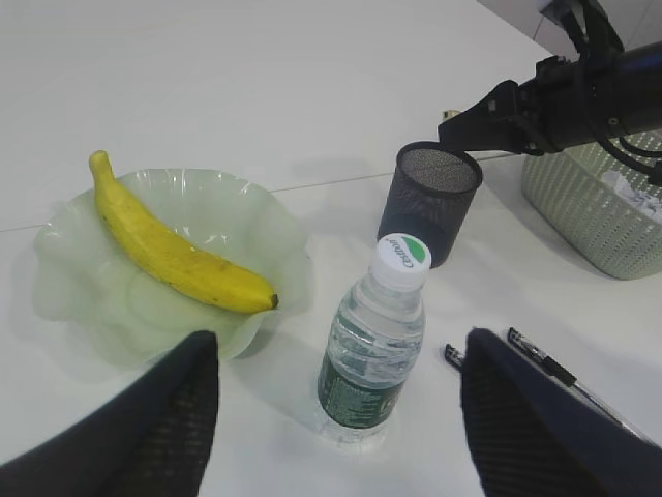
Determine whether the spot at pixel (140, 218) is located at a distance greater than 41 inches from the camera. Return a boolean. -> false
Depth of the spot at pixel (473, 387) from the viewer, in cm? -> 11.0 centimetres or so.
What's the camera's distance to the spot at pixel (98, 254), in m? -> Roughly 0.448 metres.
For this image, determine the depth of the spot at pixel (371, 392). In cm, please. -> Roughly 32.5 centimetres from the viewpoint.
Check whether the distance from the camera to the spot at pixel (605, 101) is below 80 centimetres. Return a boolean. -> true
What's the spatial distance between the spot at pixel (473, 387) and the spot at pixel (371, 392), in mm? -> They're about 226 millimetres apart.
